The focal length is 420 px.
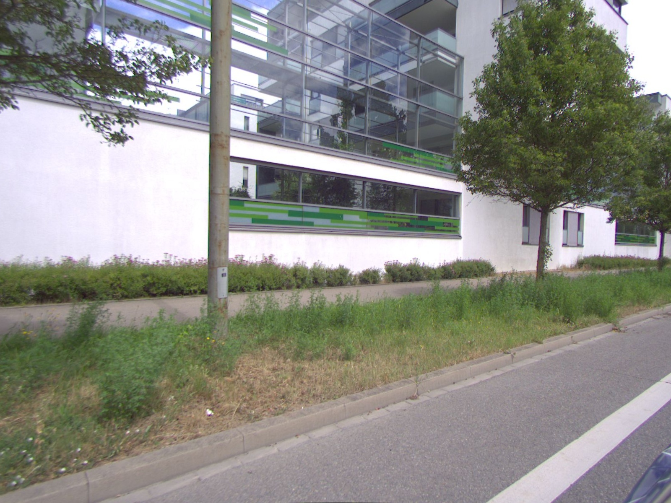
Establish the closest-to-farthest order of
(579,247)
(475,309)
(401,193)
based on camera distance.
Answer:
(475,309) < (401,193) < (579,247)

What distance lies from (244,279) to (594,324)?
26.6 ft

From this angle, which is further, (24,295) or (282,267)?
(282,267)

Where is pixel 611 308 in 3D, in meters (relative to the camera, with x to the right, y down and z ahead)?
(5.62, 1.12, 8.42)

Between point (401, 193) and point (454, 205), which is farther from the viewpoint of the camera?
point (454, 205)

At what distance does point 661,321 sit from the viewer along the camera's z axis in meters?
9.01

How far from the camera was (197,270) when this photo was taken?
10.7 metres

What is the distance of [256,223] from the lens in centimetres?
1312

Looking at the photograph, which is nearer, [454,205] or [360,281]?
[360,281]

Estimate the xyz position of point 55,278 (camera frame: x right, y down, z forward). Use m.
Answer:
(-5.69, 0.53, 8.57)

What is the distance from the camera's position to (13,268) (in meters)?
8.55

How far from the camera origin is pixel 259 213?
43.2ft

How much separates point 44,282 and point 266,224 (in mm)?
6241

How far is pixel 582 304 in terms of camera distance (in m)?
7.91

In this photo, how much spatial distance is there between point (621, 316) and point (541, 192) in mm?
2917

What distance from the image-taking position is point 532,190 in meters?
9.26

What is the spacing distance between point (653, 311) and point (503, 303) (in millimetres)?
4455

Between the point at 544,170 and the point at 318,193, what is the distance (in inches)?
345

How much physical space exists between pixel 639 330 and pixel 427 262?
10.6m

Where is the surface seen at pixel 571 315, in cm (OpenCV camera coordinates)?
(505, 130, 884)

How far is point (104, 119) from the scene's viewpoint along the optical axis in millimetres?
4044

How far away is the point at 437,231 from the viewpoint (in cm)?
1881

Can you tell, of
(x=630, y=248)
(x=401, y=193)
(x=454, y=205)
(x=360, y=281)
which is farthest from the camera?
(x=630, y=248)
